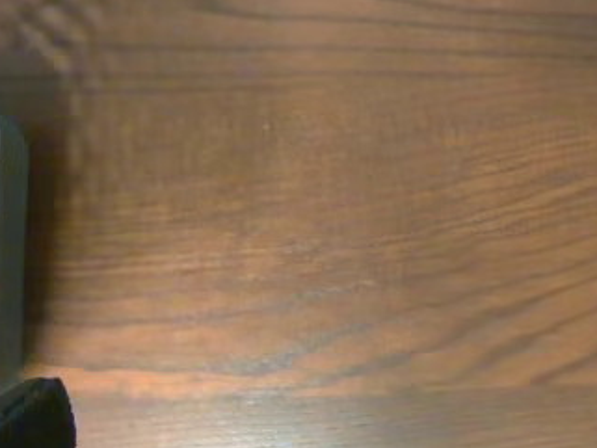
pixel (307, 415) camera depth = 14in.
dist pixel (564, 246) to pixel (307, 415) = 7in.
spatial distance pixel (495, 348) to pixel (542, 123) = 6in.
